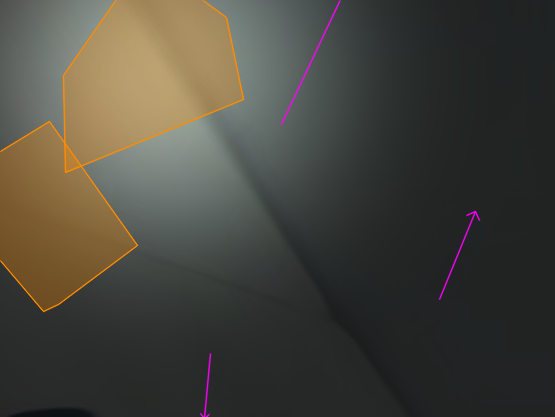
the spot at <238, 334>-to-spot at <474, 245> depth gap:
9.3 inches
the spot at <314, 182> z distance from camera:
42.3 inches
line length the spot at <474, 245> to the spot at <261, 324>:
10.0 inches
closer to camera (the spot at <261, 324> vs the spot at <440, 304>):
The spot at <261, 324>
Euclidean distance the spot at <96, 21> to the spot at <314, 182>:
10.5 inches
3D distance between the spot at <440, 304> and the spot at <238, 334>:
11.1 inches
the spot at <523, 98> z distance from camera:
39.9 inches
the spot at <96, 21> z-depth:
35.4 inches
